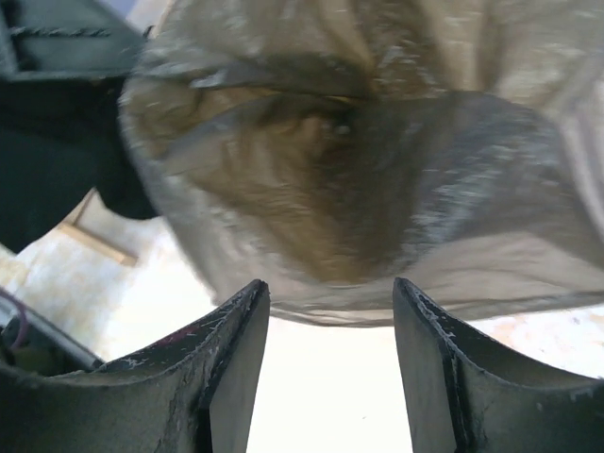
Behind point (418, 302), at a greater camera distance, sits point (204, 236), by 8cm.
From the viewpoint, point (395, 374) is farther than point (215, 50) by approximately 13cm.
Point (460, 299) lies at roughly 18cm from the camera.
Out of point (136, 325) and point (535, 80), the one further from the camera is point (136, 325).
